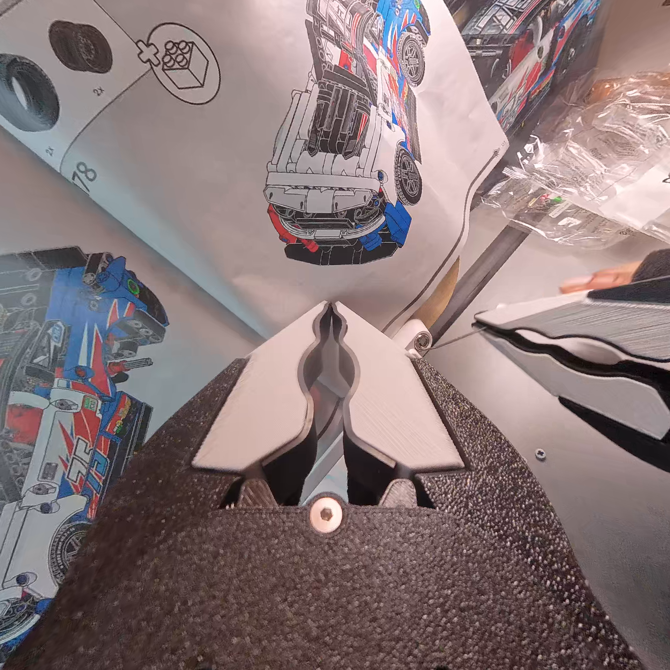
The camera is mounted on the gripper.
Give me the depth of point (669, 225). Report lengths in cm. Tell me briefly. Its depth is about 25.3 cm.
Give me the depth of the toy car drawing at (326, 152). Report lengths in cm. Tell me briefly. Its depth is about 12.8 cm.
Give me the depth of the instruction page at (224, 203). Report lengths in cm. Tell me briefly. Its depth is about 11.4 cm.
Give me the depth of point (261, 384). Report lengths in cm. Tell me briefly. Its depth is about 8.6 cm.
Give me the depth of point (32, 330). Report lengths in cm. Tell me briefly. Its depth is about 10.6 cm.
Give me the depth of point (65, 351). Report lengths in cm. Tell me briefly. Its depth is about 11.1 cm.
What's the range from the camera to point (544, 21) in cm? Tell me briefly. Maybe 28.3 cm.
